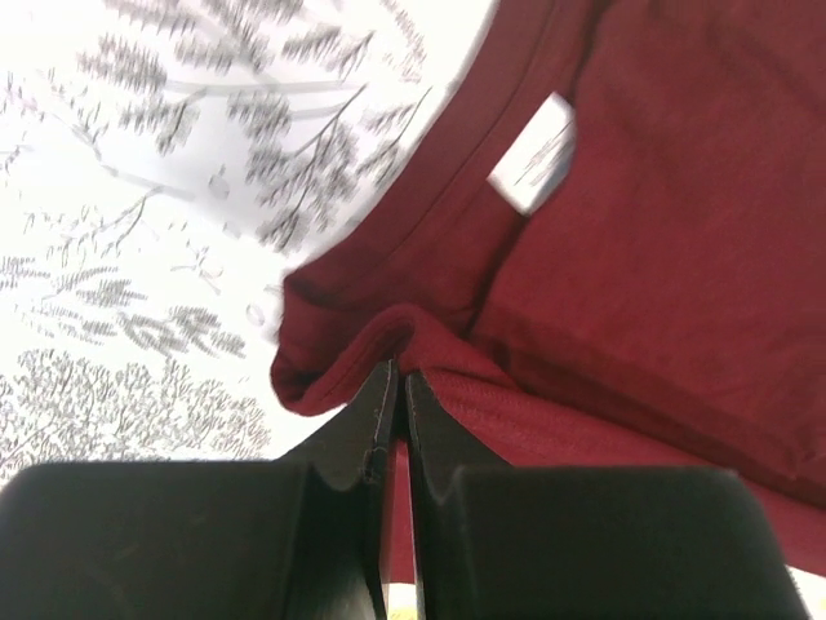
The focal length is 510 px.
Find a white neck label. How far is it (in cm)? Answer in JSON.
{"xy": [532, 151], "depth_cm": 16.6}
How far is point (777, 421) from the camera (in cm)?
23.6
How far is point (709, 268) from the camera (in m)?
0.196
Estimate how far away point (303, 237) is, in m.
0.177
